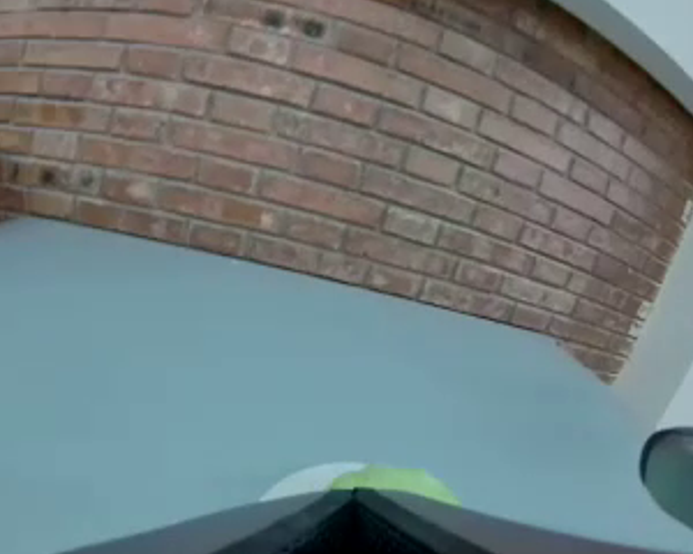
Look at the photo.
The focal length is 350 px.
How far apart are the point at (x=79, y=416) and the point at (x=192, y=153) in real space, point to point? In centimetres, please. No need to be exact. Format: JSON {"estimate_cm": 50}
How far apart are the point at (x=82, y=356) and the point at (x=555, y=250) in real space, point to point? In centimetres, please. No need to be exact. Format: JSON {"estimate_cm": 83}
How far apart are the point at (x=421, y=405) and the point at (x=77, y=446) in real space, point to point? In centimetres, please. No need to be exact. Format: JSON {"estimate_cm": 30}
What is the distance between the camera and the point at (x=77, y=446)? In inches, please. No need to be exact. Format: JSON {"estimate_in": 7}
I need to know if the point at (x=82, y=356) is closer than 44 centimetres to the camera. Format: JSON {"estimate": true}
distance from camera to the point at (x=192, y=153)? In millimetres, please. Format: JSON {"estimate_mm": 579}
